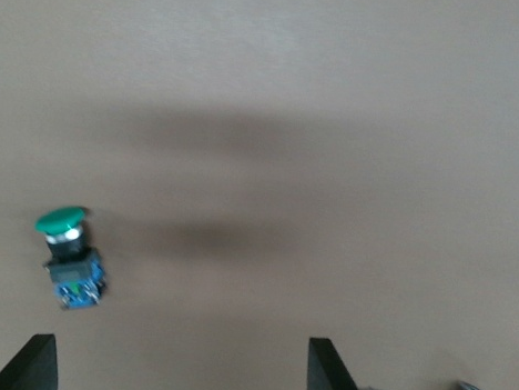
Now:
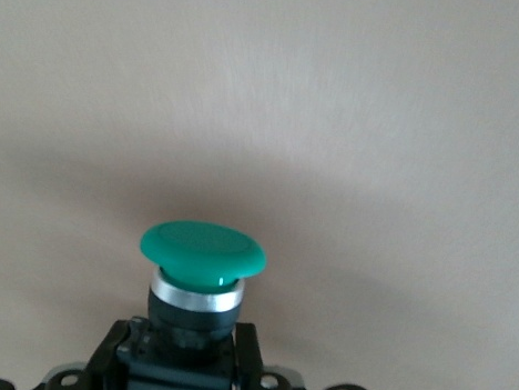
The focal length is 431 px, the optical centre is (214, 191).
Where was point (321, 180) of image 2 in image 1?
[69, 122]
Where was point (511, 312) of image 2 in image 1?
[207, 164]
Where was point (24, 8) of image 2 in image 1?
out of view
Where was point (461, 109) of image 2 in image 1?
[130, 54]
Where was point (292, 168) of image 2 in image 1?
[50, 120]
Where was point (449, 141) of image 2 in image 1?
[131, 75]
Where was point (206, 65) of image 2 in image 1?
out of view
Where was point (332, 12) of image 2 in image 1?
[34, 20]
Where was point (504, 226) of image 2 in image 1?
[182, 114]
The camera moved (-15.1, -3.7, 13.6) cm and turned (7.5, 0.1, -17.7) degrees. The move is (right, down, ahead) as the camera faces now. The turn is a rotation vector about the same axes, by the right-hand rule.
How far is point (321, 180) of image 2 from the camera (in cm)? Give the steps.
Match in image 1: (69, 122)
Lens distortion: small
With the camera's turn undone = (69, 122) rotated by (-7.5, -0.1, 17.7) degrees = (90, 138)
Parallax in x = 90 − 321 = -231 px
Pixels from centre = 90 − 214 = -124 px
Depth = (focal length × move right − pixels from centre × move ahead) ÷ parallax = (431 × (-15.1) − (-124) × 13.6) ÷ (-231) = (-6508.1 − (-1686.4)) ÷ (-231) = -4821.7 ÷ (-231) = 20.9 cm
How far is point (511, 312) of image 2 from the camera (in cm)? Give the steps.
Match in image 1: (207, 164)
Lens distortion: small
With the camera's turn undone = (207, 164) rotated by (-7.5, -0.1, 17.7) degrees = (206, 219)
Parallax in x = 206 − 511 = -305 px
Pixels from centre = 206 − 214 = -8 px
Depth = (focal length × move right − pixels from centre × move ahead) ÷ parallax = (431 × (-15.1) − (-8) × 13.6) ÷ (-305) = (-6508.1 − (-108.8)) ÷ (-305) = -6399.3 ÷ (-305) = 21.0 cm
